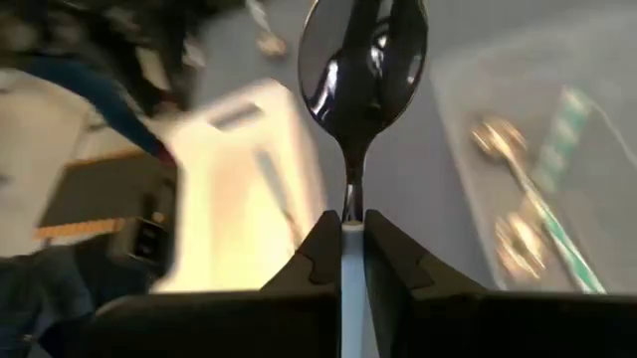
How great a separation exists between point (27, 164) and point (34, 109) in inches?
22.40

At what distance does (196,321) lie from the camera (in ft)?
0.117

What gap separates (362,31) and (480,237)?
0.735 feet

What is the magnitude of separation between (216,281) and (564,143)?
1.094ft

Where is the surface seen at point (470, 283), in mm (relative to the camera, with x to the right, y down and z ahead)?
(30, 21, 64)

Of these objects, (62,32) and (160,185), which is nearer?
(62,32)

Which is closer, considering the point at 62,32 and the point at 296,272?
the point at 296,272

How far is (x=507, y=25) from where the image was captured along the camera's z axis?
33.9cm

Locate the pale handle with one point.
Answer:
(348, 244)

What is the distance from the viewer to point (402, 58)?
9.2 centimetres

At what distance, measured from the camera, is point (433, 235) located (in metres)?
0.274

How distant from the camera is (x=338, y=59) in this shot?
94 mm

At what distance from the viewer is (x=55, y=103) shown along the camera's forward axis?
2286mm

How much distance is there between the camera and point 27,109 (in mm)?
2396

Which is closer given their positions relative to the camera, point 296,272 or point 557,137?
point 296,272

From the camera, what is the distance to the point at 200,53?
20.96 inches

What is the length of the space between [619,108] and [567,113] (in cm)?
3.4

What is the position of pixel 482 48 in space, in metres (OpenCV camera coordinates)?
(0.173, -0.139, 0.338)

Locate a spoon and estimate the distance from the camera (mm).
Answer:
(363, 60), 93 mm
